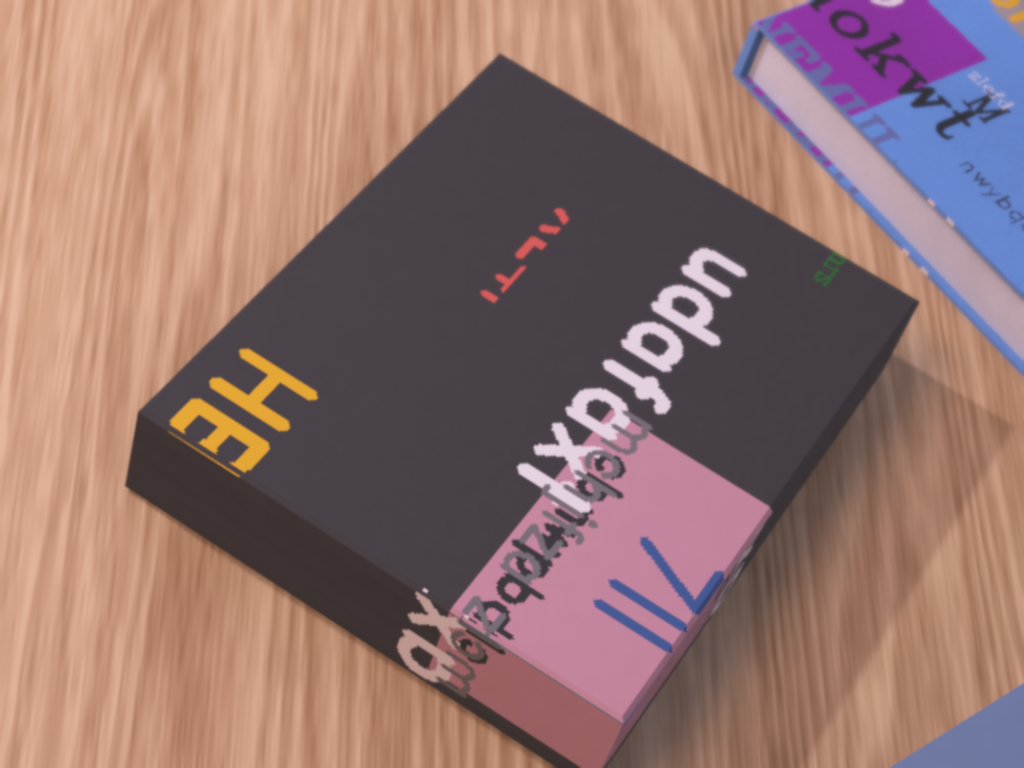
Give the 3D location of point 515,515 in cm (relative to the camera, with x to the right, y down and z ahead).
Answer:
(0.1, 2.1, 39.7)

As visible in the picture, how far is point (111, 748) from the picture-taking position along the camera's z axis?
1.242 feet

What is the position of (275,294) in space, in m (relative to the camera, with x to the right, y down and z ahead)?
(-0.040, -0.015, 0.415)

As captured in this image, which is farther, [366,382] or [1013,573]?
[1013,573]

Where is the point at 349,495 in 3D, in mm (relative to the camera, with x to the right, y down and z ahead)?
(-26, 18, 392)

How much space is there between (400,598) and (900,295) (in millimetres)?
119

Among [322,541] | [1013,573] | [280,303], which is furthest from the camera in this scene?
[1013,573]

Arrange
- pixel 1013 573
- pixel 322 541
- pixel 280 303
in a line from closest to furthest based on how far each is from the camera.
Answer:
pixel 322 541, pixel 280 303, pixel 1013 573

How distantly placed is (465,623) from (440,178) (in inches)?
3.73

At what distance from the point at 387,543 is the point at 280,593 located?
1.02 inches

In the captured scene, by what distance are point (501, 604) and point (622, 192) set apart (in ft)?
0.319

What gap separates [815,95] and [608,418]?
4.42 inches

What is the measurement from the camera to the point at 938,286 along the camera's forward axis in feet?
1.586

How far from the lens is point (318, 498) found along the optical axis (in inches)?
15.36

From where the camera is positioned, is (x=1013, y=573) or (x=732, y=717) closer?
(x=732, y=717)

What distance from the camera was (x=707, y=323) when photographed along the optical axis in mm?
433

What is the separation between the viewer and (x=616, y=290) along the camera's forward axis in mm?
433

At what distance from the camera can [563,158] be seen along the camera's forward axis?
45.1 centimetres

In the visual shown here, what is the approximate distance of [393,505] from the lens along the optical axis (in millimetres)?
393

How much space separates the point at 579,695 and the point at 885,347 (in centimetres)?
10.0

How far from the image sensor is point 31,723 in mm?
378

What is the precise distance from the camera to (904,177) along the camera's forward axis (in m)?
0.480
